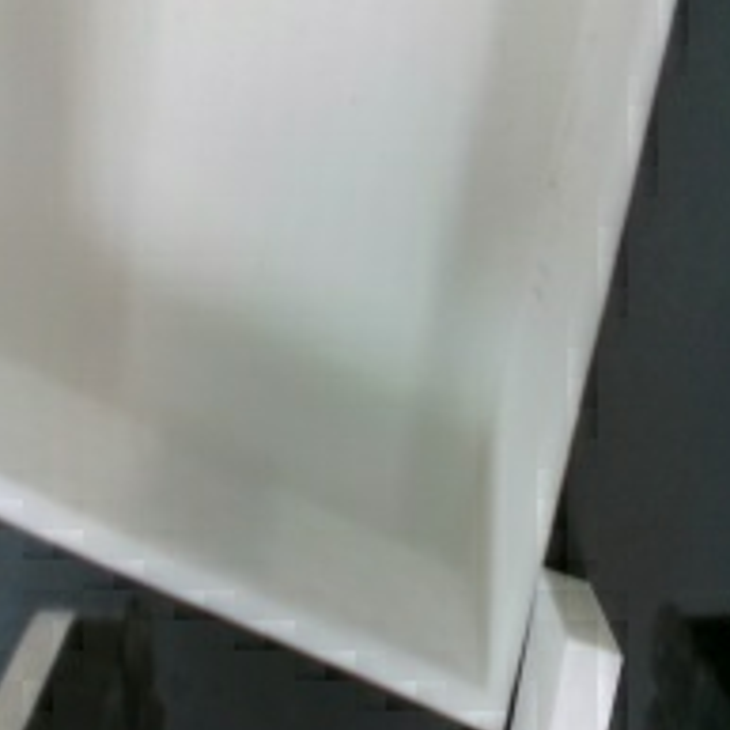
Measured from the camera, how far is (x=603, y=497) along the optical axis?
23.4 cm

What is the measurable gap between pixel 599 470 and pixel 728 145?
0.261 ft

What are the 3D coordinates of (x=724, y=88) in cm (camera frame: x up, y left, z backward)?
(5.5, -12.6, -21.0)

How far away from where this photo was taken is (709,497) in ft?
0.772

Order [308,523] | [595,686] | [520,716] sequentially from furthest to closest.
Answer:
[520,716] → [595,686] → [308,523]

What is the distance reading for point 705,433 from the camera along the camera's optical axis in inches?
9.09

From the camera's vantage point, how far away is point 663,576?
24.0cm

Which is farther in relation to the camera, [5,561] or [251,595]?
[5,561]

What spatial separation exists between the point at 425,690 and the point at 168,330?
6.8 centimetres

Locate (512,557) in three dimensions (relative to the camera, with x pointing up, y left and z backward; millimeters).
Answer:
(-20, -27, -108)

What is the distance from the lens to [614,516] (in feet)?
0.773

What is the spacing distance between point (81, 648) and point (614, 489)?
20.5 cm

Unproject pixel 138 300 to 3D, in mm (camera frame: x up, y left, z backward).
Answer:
(8, 48, -127)

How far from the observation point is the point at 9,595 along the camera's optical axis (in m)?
0.233

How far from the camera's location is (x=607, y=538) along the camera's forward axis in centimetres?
23.7

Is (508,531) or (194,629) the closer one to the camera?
(508,531)

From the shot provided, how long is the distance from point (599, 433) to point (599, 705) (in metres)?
0.056

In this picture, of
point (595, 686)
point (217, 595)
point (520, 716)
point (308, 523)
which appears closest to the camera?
point (217, 595)

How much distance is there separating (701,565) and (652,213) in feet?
0.277

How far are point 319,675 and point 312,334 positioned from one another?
0.137m

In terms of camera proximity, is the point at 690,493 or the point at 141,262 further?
the point at 690,493

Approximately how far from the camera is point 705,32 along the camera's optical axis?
20.7 centimetres

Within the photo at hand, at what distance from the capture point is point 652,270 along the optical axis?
220 mm
